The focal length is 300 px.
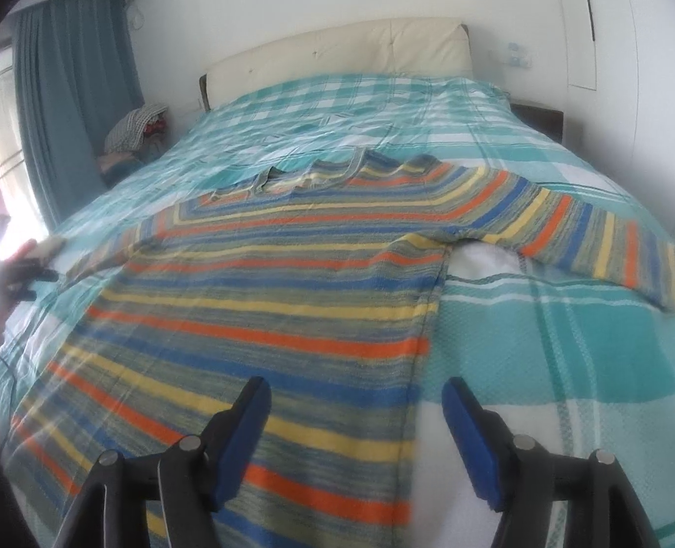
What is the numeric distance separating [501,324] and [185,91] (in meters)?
2.535

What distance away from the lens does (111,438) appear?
12.6 cm

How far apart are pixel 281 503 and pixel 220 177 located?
553 mm

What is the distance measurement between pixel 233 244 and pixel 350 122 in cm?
76.9

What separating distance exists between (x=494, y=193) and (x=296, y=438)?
28.0 cm

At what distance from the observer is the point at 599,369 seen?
10.9 centimetres

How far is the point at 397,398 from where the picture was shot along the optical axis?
0.130 metres

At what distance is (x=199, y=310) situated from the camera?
211mm

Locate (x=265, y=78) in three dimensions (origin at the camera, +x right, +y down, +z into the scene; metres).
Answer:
(-0.439, -1.173, 1.490)

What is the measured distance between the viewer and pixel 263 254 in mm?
259

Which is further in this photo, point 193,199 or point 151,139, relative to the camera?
point 151,139

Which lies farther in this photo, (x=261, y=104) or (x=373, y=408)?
(x=261, y=104)

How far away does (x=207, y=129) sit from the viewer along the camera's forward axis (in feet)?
4.863

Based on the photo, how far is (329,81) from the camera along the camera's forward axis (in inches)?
52.78

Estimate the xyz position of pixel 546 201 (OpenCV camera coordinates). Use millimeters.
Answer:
(206, -78, 243)

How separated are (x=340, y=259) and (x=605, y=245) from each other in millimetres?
228

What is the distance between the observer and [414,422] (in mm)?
119

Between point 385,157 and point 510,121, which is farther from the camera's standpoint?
point 510,121

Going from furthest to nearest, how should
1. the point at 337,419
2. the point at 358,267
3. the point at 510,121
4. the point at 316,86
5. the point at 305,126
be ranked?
the point at 316,86 → the point at 305,126 → the point at 510,121 → the point at 358,267 → the point at 337,419

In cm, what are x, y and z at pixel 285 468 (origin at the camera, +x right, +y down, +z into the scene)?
(-2.4, 8.4, 11.1)

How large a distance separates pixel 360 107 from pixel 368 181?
0.946 metres

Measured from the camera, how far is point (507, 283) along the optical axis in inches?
7.01

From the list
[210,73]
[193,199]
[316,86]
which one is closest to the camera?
[193,199]
